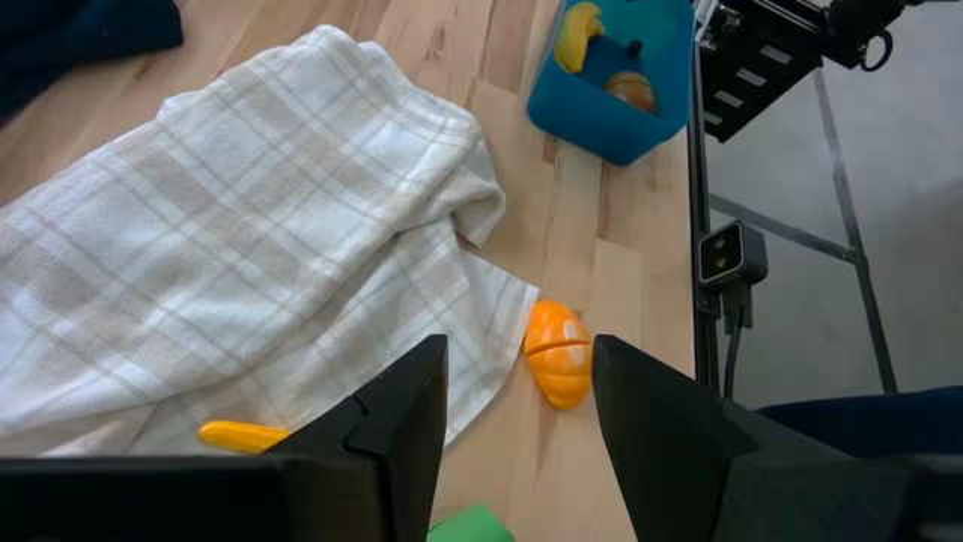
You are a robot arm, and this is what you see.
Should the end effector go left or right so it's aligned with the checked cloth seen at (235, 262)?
Left.
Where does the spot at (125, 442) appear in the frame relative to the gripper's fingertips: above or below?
Below.
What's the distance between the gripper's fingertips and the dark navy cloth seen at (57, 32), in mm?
~370 millimetres.
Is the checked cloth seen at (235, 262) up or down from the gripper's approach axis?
Down.
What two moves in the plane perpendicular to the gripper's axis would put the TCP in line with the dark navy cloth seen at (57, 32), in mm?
Left by 273 millimetres / up by 94 millimetres.
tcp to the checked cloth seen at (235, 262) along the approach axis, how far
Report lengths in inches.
~6.5 inches.
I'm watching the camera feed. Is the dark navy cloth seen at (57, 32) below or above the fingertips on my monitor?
Above.
